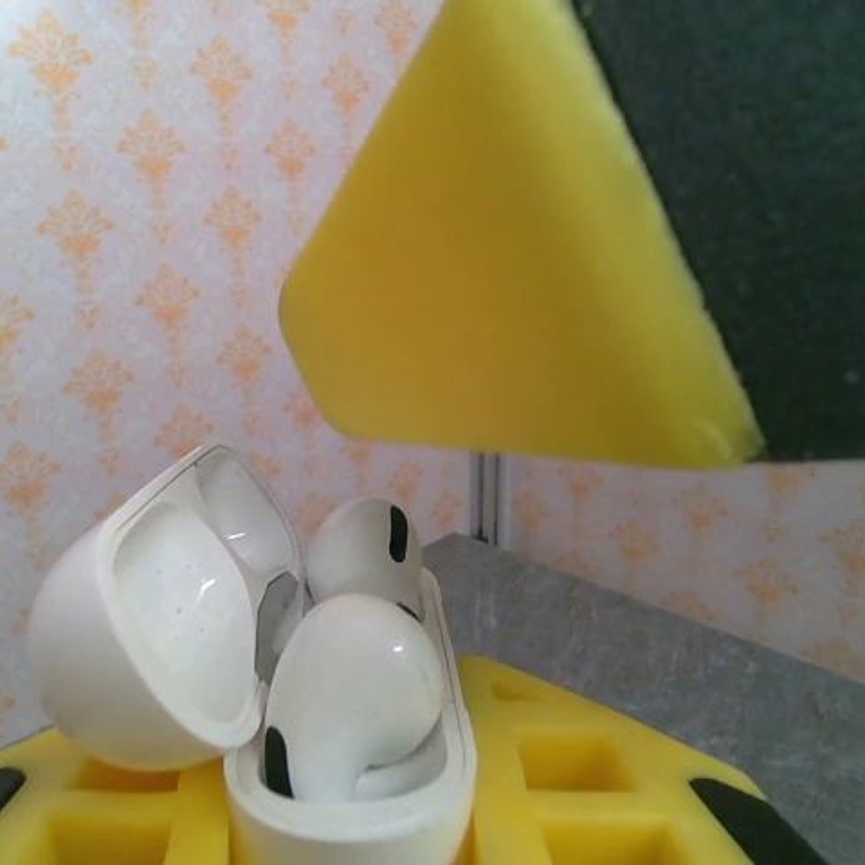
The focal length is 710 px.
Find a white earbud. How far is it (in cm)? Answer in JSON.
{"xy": [355, 703], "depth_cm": 5.8}
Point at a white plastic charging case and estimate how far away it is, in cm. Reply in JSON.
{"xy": [150, 647], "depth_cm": 5.2}
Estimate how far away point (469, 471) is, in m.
0.94
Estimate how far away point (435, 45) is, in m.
0.04
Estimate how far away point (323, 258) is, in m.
0.06
